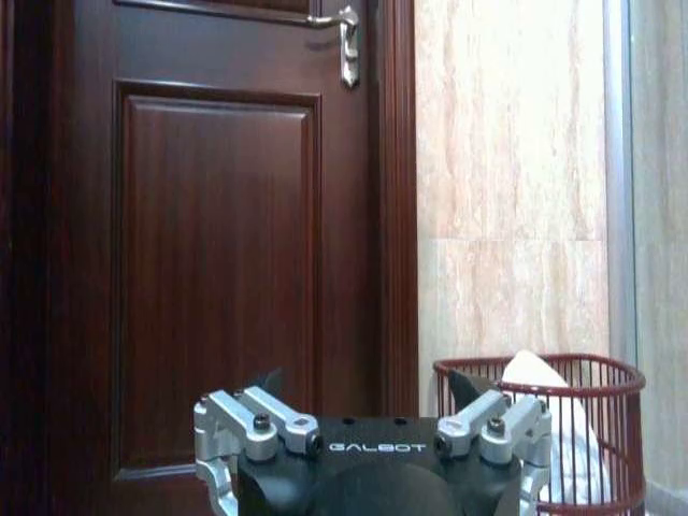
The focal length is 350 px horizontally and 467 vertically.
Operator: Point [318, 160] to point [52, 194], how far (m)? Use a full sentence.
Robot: The direct distance between point [318, 160] and point [52, 194] works out to 0.536 m.
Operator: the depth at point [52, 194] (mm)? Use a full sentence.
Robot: Point [52, 194] lies at roughly 673 mm from the camera.
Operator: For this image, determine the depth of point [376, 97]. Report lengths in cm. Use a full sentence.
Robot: From where the picture was taken, point [376, 97] is about 77.0 cm away.
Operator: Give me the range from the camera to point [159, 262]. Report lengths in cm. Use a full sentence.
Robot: The depth of point [159, 262] is 71.8 cm.
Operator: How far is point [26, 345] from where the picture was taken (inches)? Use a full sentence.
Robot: Measured from the camera, point [26, 345] is 24.4 in away.
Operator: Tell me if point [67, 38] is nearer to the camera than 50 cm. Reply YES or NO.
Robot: NO
